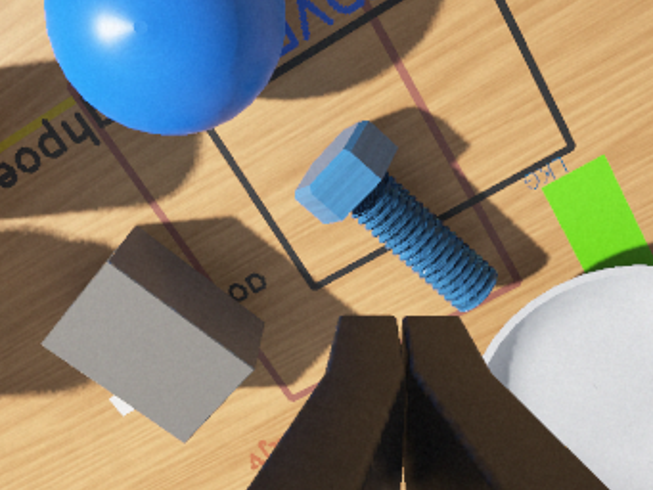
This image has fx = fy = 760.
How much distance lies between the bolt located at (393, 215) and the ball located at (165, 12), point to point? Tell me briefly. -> 99 mm
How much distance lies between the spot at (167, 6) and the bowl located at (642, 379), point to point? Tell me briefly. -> 220 mm
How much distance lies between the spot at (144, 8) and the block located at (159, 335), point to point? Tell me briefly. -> 110 mm
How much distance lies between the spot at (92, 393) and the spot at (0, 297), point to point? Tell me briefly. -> 51 mm
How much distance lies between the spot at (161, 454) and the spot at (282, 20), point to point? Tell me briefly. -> 186 mm
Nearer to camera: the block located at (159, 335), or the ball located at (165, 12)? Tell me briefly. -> Looks like the ball.
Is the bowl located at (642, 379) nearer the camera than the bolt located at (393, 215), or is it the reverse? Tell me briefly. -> The bolt is nearer.
